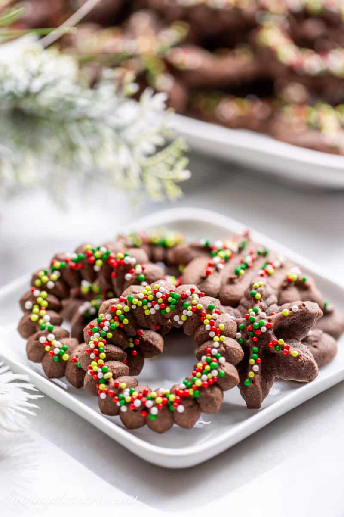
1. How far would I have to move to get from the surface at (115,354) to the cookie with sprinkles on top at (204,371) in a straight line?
32 mm
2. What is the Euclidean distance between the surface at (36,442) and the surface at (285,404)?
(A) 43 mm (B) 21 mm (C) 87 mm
(C)
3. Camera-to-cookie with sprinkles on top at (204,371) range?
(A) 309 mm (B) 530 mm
(A)
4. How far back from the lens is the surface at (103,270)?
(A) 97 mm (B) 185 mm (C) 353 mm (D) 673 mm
(C)
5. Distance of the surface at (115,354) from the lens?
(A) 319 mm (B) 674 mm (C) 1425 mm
(A)
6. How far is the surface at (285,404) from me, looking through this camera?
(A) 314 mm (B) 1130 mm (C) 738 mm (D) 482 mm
(A)
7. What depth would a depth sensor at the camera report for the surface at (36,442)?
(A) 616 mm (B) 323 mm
(B)
